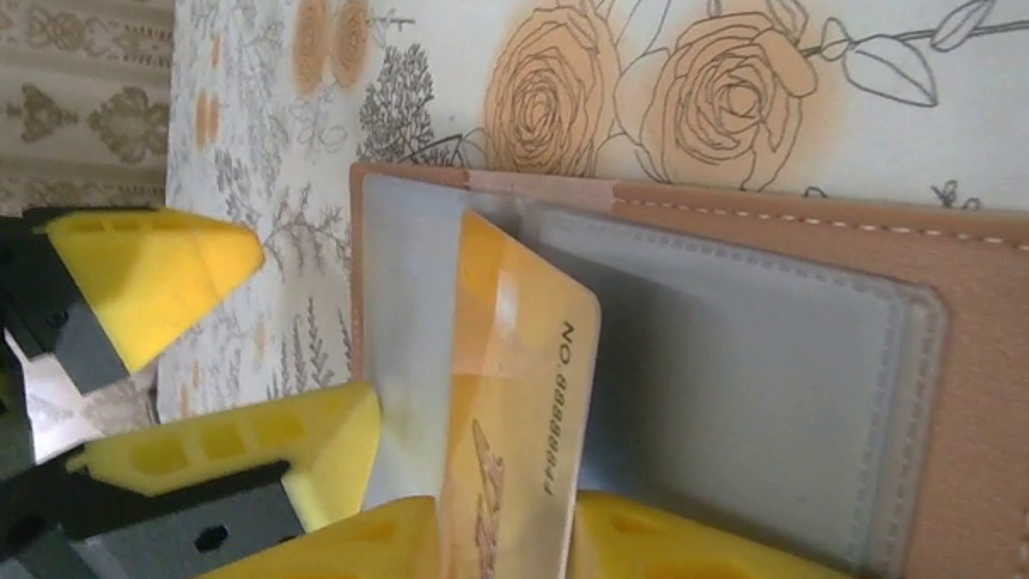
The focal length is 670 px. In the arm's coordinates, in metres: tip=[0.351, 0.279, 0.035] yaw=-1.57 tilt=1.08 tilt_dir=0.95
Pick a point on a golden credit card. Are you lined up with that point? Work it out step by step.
Golden credit card: at (524, 340)
Where the gripper would land if lowered straight down: (528, 522)
Gap right in the image: about 0.001 m
Gap up in the image: about 0.026 m
Image right, in the arm's axes = (cos(yaw), sin(yaw)) = (cos(-1.57), sin(-1.57)) = (0.001, -1.000)
Image up, in the arm's axes = (-sin(yaw), cos(yaw)) = (1.000, 0.001)
Move = gap right * image right + gap up * image up = 0.001 * (0.001, -1.000) + 0.026 * (1.000, 0.001) = (0.026, -0.001) m
New position = tip + move = (0.351, 0.279) + (0.026, -0.001) = (0.377, 0.278) m
Distance to move = sqrt(0.026^2 + (-0.001)^2) = 0.026 m
Lined up (within 0.02 m)? 0.026 >= 0.02, so no
